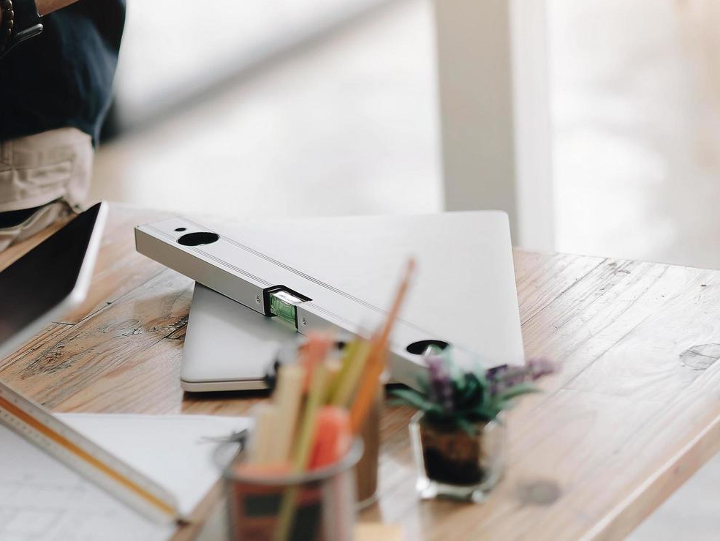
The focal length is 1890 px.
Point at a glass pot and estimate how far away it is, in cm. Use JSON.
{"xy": [457, 458], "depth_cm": 129.5}
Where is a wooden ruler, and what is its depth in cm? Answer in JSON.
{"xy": [72, 449], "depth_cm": 139.2}
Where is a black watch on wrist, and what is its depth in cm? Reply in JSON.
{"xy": [12, 11], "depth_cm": 169.8}
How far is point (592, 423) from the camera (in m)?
1.383
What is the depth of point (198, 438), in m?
1.400
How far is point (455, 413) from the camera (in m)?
1.282
